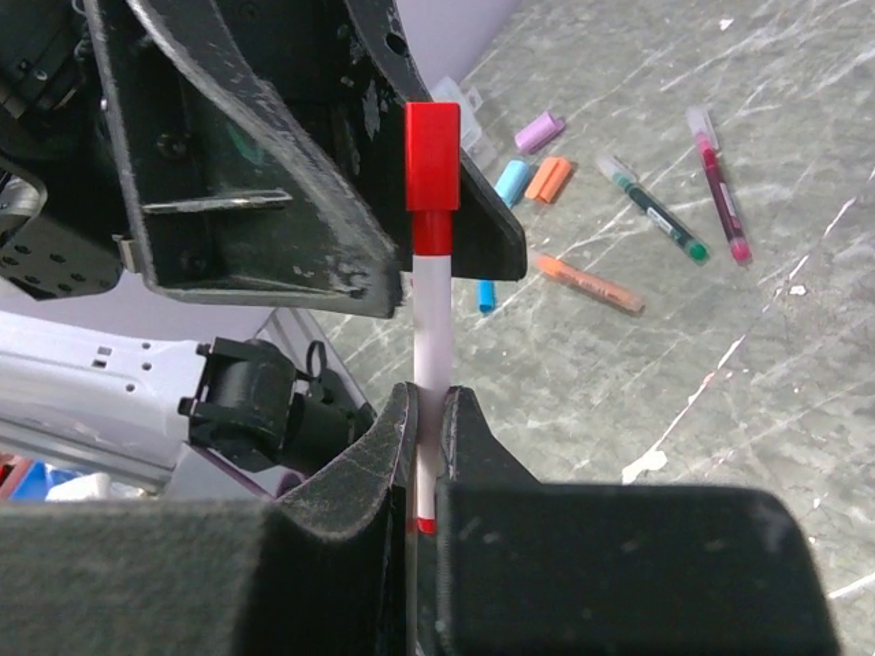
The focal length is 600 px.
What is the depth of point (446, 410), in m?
0.12
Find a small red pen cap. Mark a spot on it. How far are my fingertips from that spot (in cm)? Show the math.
Where the fingertips would meet: pixel (441, 400), depth ≈ 14.9 cm
Small red pen cap: pixel (431, 116), depth ≈ 12.8 cm
Forward = object depth - fingertip depth = 12.8 - 14.9 = -2.1 cm
Right of the fingertips ≈ -0.1 cm
Down from the fingertips ≈ -6.4 cm
Straight-line distance = √(forward² + right² + down²) = √((-2.1)² + (-0.1)² + (-6.4)²) = 6.7 cm
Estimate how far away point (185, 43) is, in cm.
12.8
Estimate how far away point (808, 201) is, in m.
0.35
